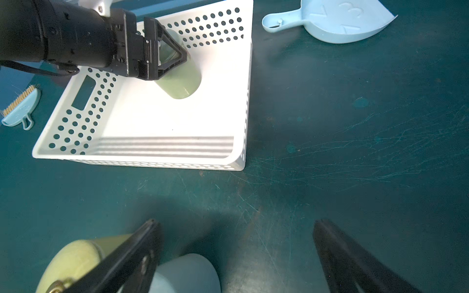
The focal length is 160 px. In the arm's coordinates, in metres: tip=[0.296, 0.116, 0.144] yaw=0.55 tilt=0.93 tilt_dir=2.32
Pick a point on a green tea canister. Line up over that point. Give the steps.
Green tea canister: at (184, 81)
Where the gripper would land: (265, 229)
Offset right in the image ~ -0.124 m
Offset up in the image ~ 0.221 m
Image right, in the arm's axes = (cos(yaw), sin(yaw)) = (cos(0.55), sin(0.55)) = (0.853, 0.523)
Image up, in the arm's axes = (-sin(yaw), cos(yaw)) = (-0.523, 0.853)
Move = offset right * image right + offset up * image up = -0.124 * (0.853, 0.523) + 0.221 * (-0.523, 0.853) = (-0.221, 0.124) m
Target = tip + move = (0.296, 0.116) + (-0.221, 0.124) = (0.075, 0.240) m
Length of the move = sqrt((-0.221)**2 + 0.124**2) = 0.253 m
Lined up already (within 0.02 m)? 0.253 >= 0.02, so no
